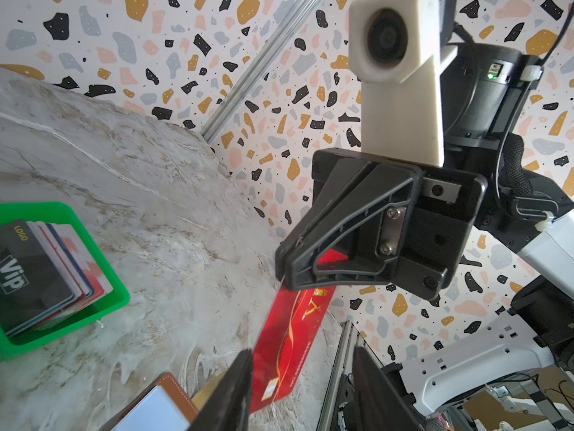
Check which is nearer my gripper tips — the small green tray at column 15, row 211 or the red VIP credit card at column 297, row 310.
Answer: The red VIP credit card
